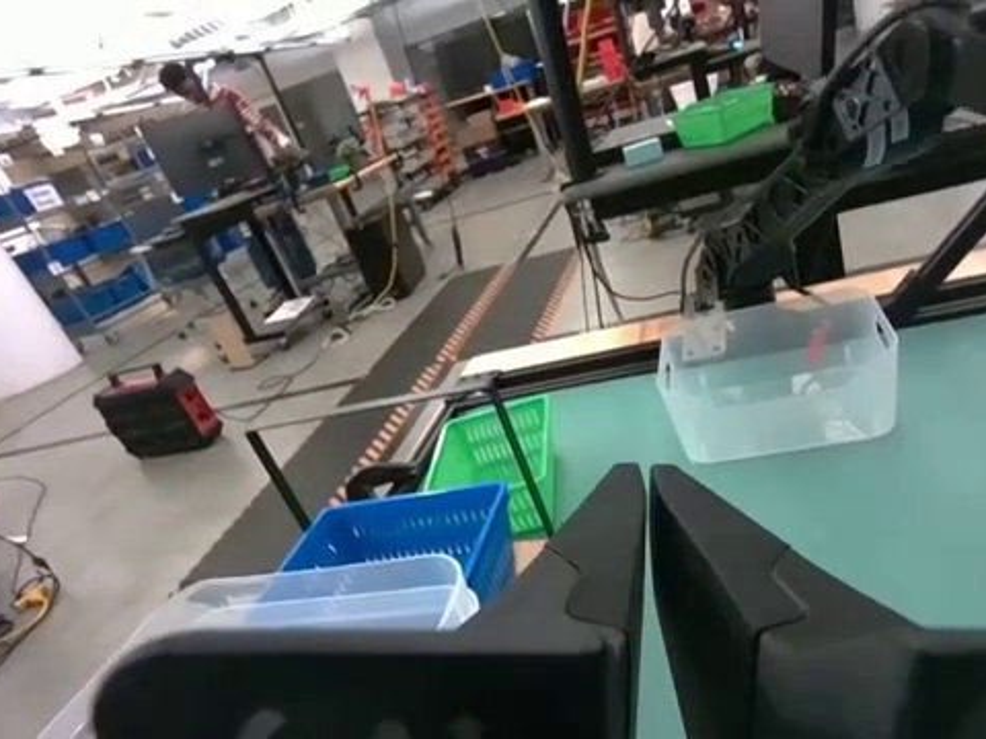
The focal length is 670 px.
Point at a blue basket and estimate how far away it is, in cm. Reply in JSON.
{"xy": [448, 522], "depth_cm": 47.4}
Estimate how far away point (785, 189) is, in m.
0.512
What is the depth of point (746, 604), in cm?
6.2
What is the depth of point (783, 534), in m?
0.489
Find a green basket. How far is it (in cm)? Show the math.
Location: (732, 113)
Endpoints: (677, 136), (771, 98)
Span in the image = sqrt((771 - 677)**2 + (136 - 98)**2) = 101 px
Actual span ~ 16.2 cm
Depth = focal length * actual span / span in the image = 670 * 16.2 / 101 = 107.5 cm
